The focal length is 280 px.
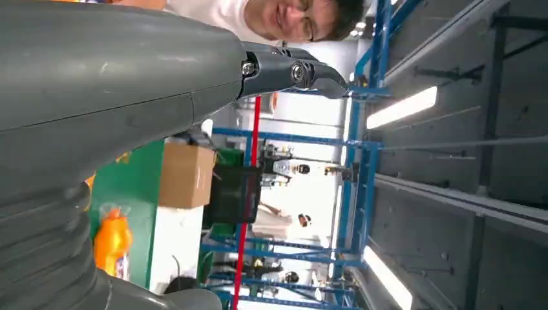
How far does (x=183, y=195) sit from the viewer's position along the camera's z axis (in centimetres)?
91.3

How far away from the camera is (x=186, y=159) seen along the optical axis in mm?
917

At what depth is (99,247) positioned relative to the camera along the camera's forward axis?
1.928 feet

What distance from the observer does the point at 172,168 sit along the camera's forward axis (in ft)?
2.998
